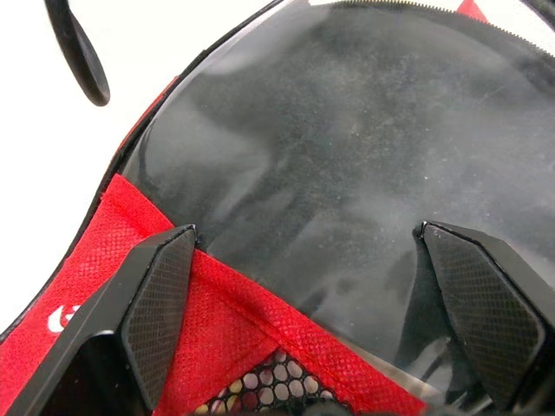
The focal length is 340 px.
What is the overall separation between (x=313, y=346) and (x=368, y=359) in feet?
0.053

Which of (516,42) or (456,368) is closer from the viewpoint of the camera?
(456,368)

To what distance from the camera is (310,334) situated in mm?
87

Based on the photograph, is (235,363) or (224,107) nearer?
(235,363)

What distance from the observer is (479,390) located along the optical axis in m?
0.083

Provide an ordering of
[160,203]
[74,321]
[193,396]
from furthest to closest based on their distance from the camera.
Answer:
[160,203] > [193,396] > [74,321]

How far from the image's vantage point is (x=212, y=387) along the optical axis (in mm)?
86

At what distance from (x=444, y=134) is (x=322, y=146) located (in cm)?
4.2

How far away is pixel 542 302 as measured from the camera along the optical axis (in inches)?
2.39

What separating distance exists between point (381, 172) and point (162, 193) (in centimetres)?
7.5

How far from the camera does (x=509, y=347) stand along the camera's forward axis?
0.066 meters

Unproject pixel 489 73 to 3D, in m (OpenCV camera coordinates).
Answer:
(0.079, -0.049, 0.123)

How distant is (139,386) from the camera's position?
0.213 ft

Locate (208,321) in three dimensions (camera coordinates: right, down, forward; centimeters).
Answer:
(-1.9, 3.2, 9.5)

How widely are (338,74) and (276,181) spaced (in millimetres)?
51

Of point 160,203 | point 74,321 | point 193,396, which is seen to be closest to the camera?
point 74,321

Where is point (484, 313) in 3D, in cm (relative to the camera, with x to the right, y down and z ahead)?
(4.6, 2.3, 7.3)

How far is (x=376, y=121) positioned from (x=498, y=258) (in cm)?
6.4

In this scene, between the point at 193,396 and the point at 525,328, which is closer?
the point at 525,328

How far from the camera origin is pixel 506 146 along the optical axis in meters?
0.112

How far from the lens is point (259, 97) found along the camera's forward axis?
0.130 meters

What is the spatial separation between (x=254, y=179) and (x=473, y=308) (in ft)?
0.239

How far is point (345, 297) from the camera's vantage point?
0.319ft
